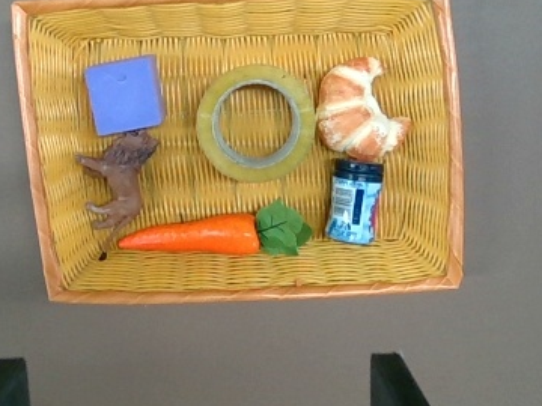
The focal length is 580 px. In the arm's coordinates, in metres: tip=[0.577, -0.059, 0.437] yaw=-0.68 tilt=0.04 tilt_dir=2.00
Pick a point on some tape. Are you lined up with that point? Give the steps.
Tape: pixel (247, 169)
Where the gripper would land: (239, 172)
Gap right in the image ≈ 0.007 m
Gap up in the image ≈ 0.003 m
Image right, in the arm's axes = (cos(yaw), sin(yaw)) = (cos(-0.68), sin(-0.68)) = (0.778, -0.629)
Image up, in the arm's axes = (-sin(yaw), cos(yaw)) = (0.629, 0.778)
Move = gap right * image right + gap up * image up = 0.007 * (0.778, -0.629) + 0.003 * (0.629, 0.778) = (0.007, -0.002) m
New position = tip + move = (0.577, -0.059) + (0.007, -0.002) = (0.584, -0.061) m
Distance to move = sqrt(0.007^2 + (-0.002)^2) = 0.007 m
Lined up (within 0.02 m)? 0.007 < 0.02, so yes
